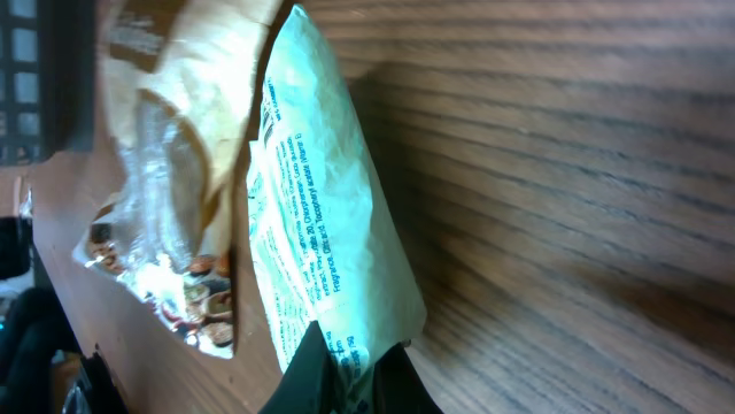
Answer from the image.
Along the viewing direction, how far away is the spot at column 48, row 70?
A) 0.167 m
B) 0.083 m
C) 0.335 m
D) 0.672 m
Answer:
C)
What is the distance between the camera and the spot at column 179, row 277?
A) 0.758 m
B) 0.205 m
C) 0.491 m
D) 0.317 m
Answer:
B)
Calculate the distance from the spot at column 48, row 70 to the spot at column 372, row 220.
A) 0.400 m
B) 0.870 m
Answer:
A)
Camera-to-spot at column 51, row 345 range?
A) 1.471 m
B) 0.710 m
C) 0.343 m
Answer:
A)
Please tell me whether the spot at column 504, row 380 or the spot at column 372, row 220 is farther from the camera.
A) the spot at column 504, row 380
B) the spot at column 372, row 220
Answer:
A)
